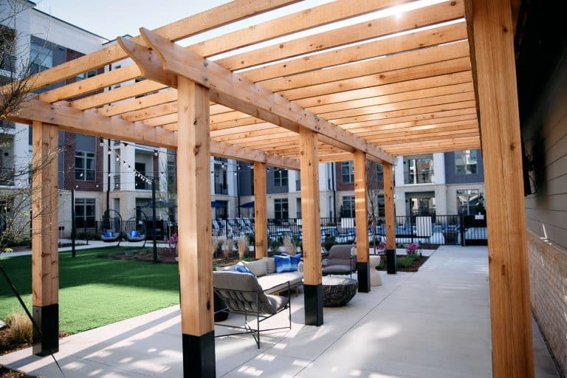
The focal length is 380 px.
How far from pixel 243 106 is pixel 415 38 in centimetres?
196

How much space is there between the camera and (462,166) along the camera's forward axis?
82.3 feet

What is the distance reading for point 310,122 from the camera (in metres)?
5.26

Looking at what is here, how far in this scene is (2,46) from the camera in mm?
3199

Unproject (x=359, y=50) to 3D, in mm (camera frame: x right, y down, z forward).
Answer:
(699, -1279, 3545)

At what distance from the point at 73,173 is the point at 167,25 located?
22.0m

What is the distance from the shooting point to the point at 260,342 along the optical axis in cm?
450

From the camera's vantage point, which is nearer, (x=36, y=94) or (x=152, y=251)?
(x=36, y=94)

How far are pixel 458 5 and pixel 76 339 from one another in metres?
5.39

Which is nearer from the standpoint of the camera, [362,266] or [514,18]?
[514,18]

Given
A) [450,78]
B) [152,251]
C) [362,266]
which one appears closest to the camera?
[450,78]

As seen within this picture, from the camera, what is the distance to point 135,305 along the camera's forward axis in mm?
6547

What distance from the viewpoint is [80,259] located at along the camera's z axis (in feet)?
42.3

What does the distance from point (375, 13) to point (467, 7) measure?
1.12 meters

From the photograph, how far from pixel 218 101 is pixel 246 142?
3575mm

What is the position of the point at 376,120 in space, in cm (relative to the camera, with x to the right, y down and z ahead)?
(148, -108, 608)

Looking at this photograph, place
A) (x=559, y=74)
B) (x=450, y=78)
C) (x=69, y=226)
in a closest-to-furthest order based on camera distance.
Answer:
(x=559, y=74) → (x=450, y=78) → (x=69, y=226)

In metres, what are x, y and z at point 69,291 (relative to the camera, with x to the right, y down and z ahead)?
(-4.26, 2.05, 7.65)

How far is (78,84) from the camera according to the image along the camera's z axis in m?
4.14

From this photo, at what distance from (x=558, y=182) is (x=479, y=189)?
76.8 ft

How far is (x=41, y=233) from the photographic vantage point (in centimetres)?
422

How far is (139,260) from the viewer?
12461 mm

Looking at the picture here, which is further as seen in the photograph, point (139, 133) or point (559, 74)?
point (139, 133)
